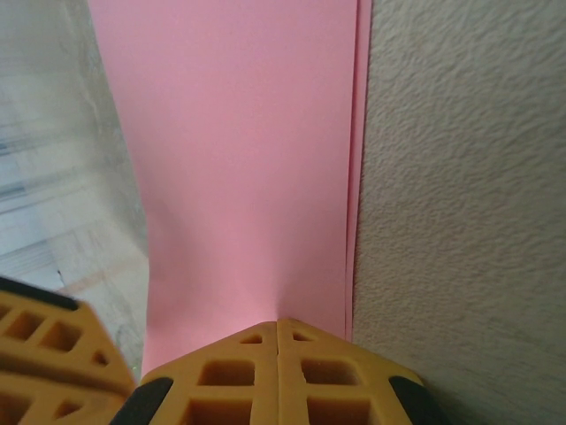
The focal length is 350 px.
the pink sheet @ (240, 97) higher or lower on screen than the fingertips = higher
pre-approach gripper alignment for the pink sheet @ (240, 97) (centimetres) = left by 0.9, then up by 6.1
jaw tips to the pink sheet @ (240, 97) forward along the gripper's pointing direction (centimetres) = 0.5
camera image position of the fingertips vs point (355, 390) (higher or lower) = higher
